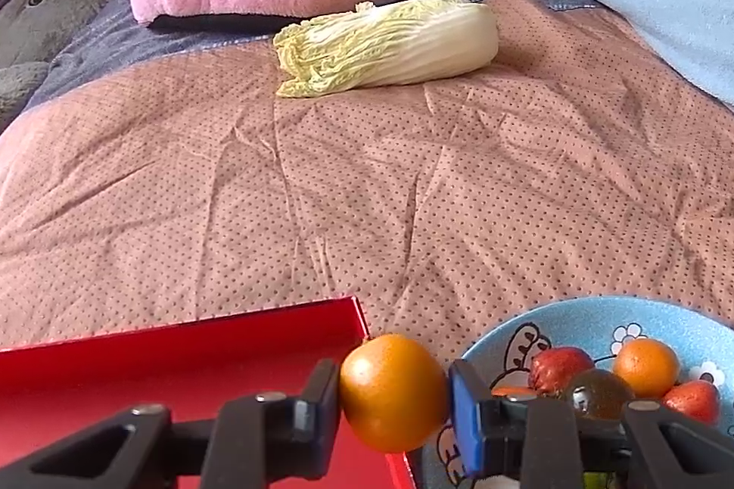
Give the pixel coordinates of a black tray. black tray not found
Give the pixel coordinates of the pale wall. pale wall not visible
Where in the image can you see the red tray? (4, 422)
